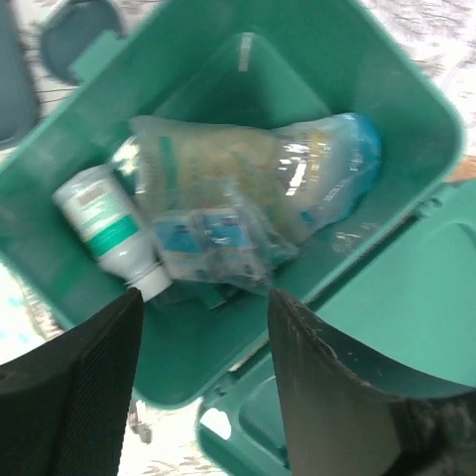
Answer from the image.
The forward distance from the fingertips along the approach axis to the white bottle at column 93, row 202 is 5.0 inches.
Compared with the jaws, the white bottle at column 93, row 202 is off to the left.
